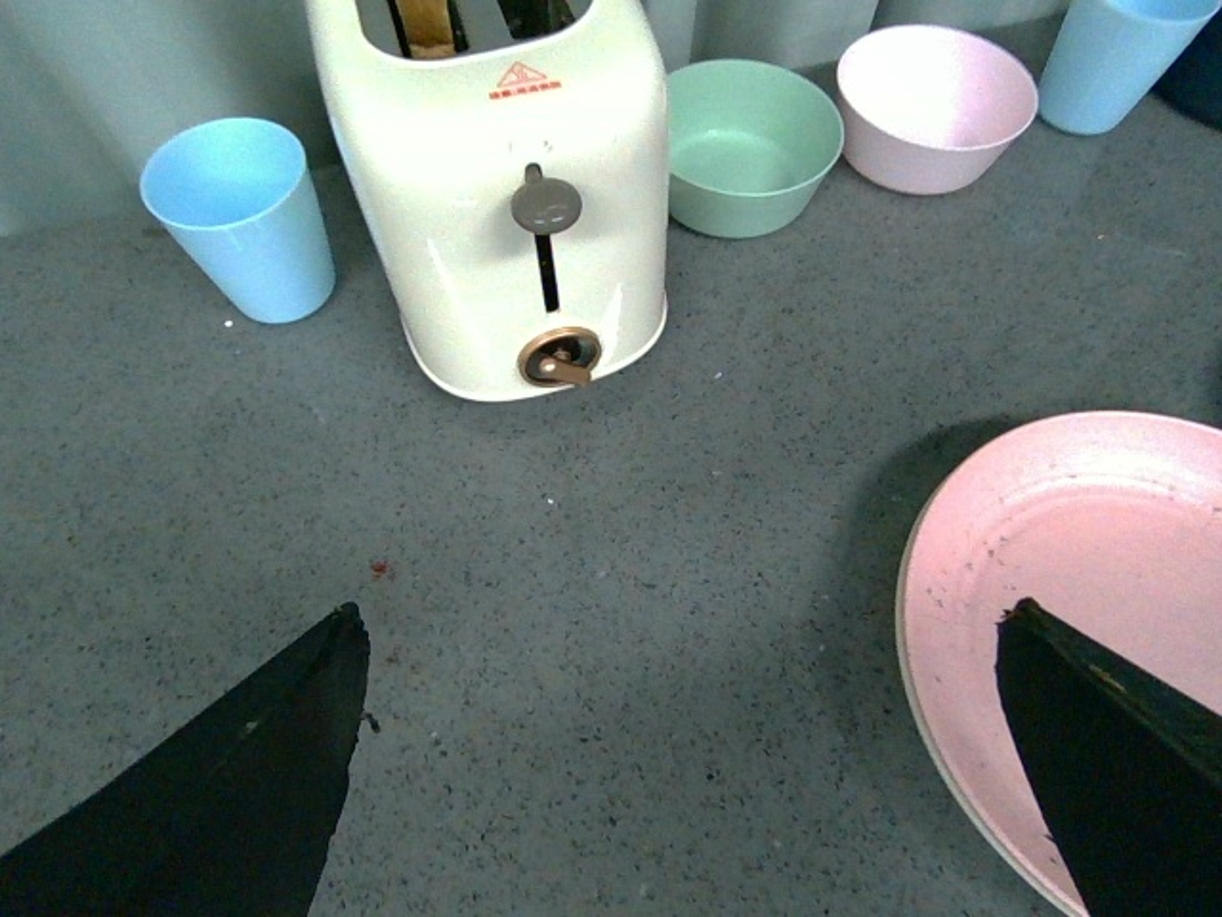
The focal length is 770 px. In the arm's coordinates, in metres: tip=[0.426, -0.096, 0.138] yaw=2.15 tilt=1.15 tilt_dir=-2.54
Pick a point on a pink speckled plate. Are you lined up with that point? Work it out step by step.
Pink speckled plate: pixel (1089, 514)
Going straight down, the gripper lands at: (654, 883)
Offset right in the picture ≈ 0.208 m
Offset up in the picture ≈ 0.151 m
Picture right, in the arm's axes = (cos(yaw), sin(yaw)) = (cos(2.15), sin(2.15)) = (-0.547, 0.837)
Picture up, in the arm's axes = (-sin(yaw), cos(yaw)) = (-0.837, -0.547)
Move = offset right × picture right + offset up × picture up = 0.208 × (-0.547, 0.837) + 0.151 × (-0.837, -0.547) = (-0.240, 0.091) m
Goal = tip + move = (0.426, -0.096) + (-0.240, 0.091) = (0.186, -0.005) m
Length of the move = √((-0.240)² + 0.091²) = 0.257 m
Lined up (within 0.02 m)? 0.257 ≥ 0.02, so no
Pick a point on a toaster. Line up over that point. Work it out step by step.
Toaster: pixel (503, 138)
Going straight down, the gripper lands at: (654, 883)
Offset right in the picture ≈ -0.049 m
Offset up in the picture ≈ 0.204 m
Picture right, in the arm's axes = (cos(yaw), sin(yaw)) = (cos(2.15), sin(2.15)) = (-0.547, 0.837)
Picture up, in the arm's axes = (-sin(yaw), cos(yaw)) = (-0.837, -0.547)
Move = offset right × picture right + offset up × picture up = -0.049 × (-0.547, 0.837) + 0.204 × (-0.837, -0.547) = (-0.144, -0.153) m
Goal = tip + move = (0.426, -0.096) + (-0.144, -0.153) = (0.282, -0.249) m
Length of the move = √((-0.144)² + (-0.153)²) = 0.210 m
Lined up before the move (within 0.02 m)? 0.210 ≥ 0.02, so no
